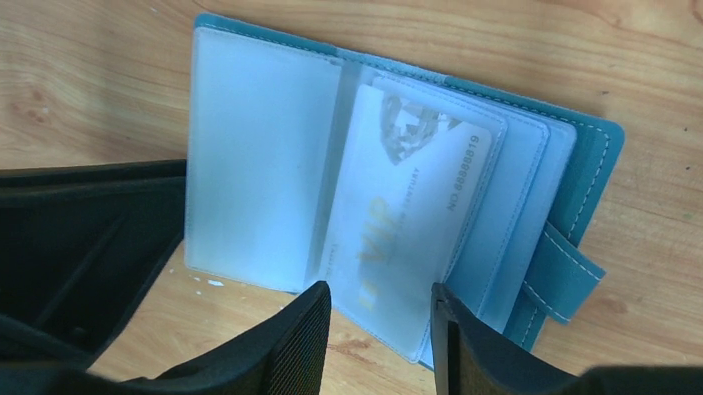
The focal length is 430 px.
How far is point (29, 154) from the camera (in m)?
0.22
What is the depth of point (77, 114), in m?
0.20
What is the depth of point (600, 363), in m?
0.17
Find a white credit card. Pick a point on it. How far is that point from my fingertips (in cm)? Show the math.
Where the fingertips would meet: pixel (379, 294), depth ≈ 14.9 cm
White credit card: pixel (417, 150), depth ≈ 14.0 cm
Ahead = object depth - fingertip depth = 14.0 - 14.9 = -0.9 cm
Right of the fingertips ≈ 1.3 cm
Down from the fingertips ≈ -4.8 cm
Total distance = √(ahead² + right² + down²) = √((-0.9)² + 1.3² + (-4.8)²) = 5.1 cm
